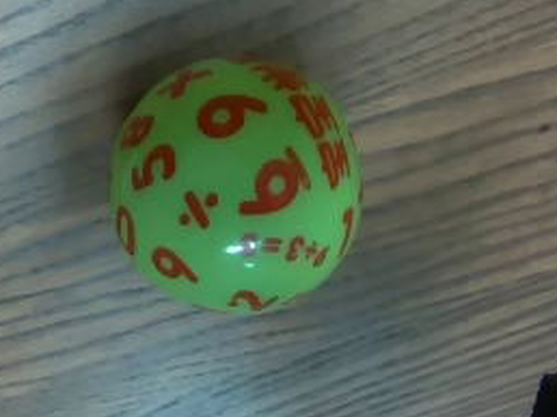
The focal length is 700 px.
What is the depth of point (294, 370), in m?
0.235
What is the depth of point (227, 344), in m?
0.232
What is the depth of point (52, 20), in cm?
20.7
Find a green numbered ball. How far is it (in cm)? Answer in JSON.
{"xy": [238, 160], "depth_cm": 15.3}
